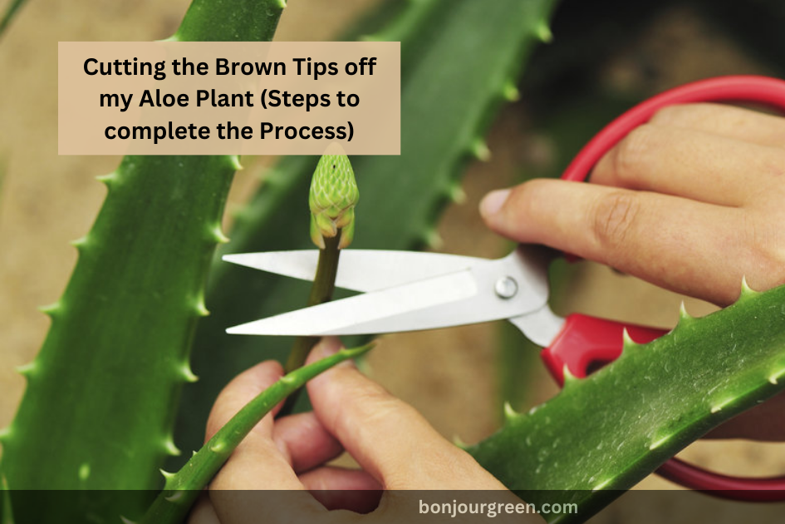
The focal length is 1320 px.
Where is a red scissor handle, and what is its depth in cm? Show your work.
Pixel: (607, 333)
Edges: (676, 88), (706, 492)
Size in pixels = √((706 − 676)² + (492 − 88)²) = 405 px
True size ≈ 12.1 cm
Depth = focal length × true size ÷ size in pixels = 1320 × 12.1 ÷ 405 = 39.4 cm
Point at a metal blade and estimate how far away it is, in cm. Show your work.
Pixel: (424, 304)
Edges: (228, 330), (544, 279)
Size in pixels = √((544 − 228)² + (330 − 279)²) = 320 px
True size ≈ 9.5 cm
Depth = focal length × true size ÷ size in pixels = 1320 × 9.5 ÷ 320 = 39.2 cm
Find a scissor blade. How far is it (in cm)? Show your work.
Pixel: (359, 265)
Edges: (221, 258), (487, 259)
Size in pixels = √((487 − 221)² + (259 − 258)²) = 266 px
True size ≈ 7.8 cm
Depth = focal length × true size ÷ size in pixels = 1320 × 7.8 ÷ 266 = 38.7 cm
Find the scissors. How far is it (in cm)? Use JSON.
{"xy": [527, 290], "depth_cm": 40.4}
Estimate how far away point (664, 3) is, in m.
0.563
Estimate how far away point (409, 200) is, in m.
0.426
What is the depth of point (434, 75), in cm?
43.4
